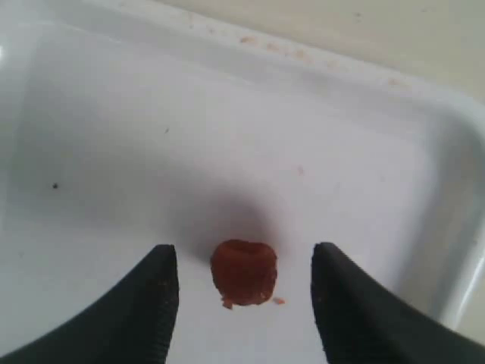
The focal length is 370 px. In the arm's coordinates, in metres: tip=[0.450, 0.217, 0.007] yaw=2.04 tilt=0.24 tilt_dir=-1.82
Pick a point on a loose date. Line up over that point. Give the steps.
Loose date: at (243, 271)
Where the gripper would land: (248, 263)
Gap right in the image ≈ -0.001 m
Gap up in the image ≈ -0.003 m
Image right, in the arm's axes = (cos(yaw), sin(yaw)) = (cos(2.04), sin(2.04)) = (-0.452, 0.892)
Image up, in the arm's axes = (-sin(yaw), cos(yaw)) = (-0.892, -0.452)
Move = gap right × image right + gap up × image up = -0.001 × (-0.452, 0.892) + (-0.003) × (-0.892, -0.452) = (0.003, 0.000) m
New position = tip + move = (0.450, 0.217) + (0.003, 0.000) = (0.453, 0.217) m
Distance to move = √(0.003² + 0.000²) = 0.003 m
Lined up to begin with (within 0.02 m)? 0.003 < 0.02, so yes
